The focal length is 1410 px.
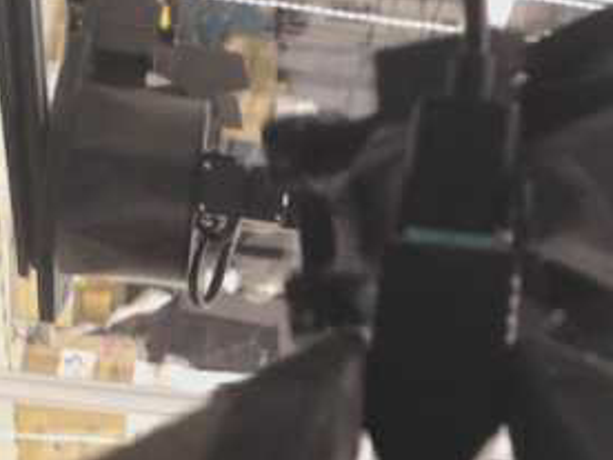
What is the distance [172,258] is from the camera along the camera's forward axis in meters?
0.79

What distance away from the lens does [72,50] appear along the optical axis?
0.79 metres

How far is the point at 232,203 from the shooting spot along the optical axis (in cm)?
78.2

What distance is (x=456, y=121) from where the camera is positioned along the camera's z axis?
6.44 inches

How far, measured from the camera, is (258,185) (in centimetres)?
78.7

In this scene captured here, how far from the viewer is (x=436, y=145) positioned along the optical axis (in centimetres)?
16.3

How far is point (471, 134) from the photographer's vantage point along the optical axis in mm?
163

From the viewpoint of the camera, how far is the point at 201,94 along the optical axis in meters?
0.83

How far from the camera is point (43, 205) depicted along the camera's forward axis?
772mm
